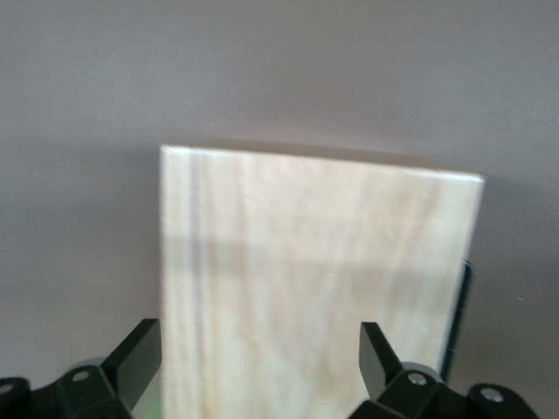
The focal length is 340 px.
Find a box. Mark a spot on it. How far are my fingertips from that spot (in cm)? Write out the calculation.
Where the fingertips would meet: pixel (261, 341), depth ≈ 16.4 cm
Box: pixel (322, 252), depth ≈ 28.9 cm
Forward = object depth - fingertip depth = 28.9 - 16.4 = 12.5 cm
Right of the fingertips ≈ 4.5 cm
Down from the fingertips ≈ -2.9 cm
Distance = √(forward² + right² + down²) = √(12.5² + 4.5² + (-2.9)²) = 13.6 cm
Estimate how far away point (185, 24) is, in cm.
45.8
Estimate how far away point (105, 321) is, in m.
0.583
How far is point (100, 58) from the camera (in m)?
0.482
